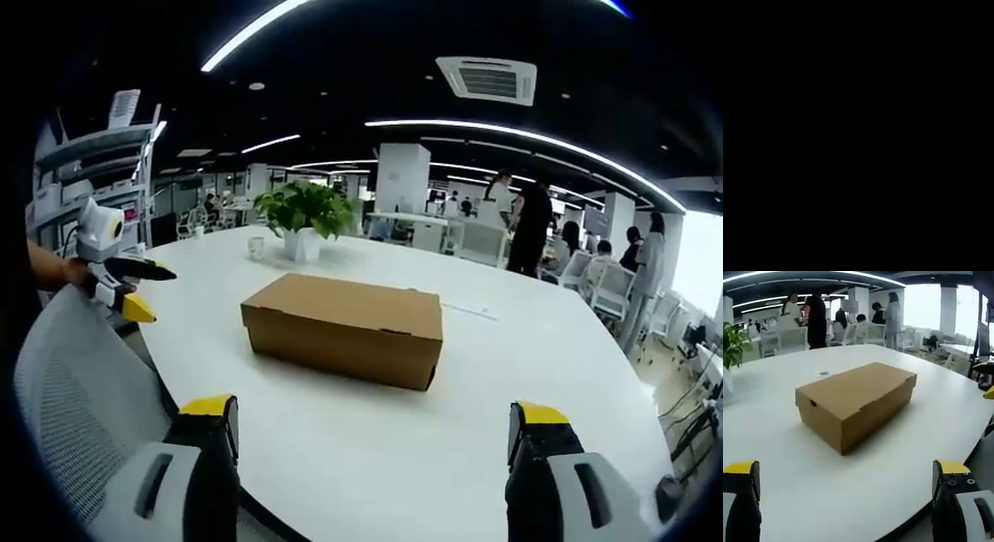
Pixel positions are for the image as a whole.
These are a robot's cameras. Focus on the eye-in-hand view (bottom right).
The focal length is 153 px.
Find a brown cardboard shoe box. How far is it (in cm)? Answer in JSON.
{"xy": [856, 403], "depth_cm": 27.7}
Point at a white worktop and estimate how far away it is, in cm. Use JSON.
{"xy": [780, 468], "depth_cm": 24.6}
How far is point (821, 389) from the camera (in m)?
0.324
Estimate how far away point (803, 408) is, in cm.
32.8
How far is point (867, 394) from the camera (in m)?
0.306
